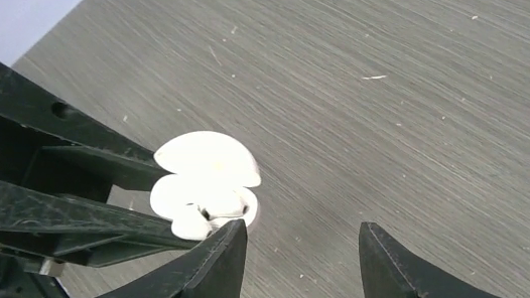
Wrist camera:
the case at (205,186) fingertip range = 5.2 cm
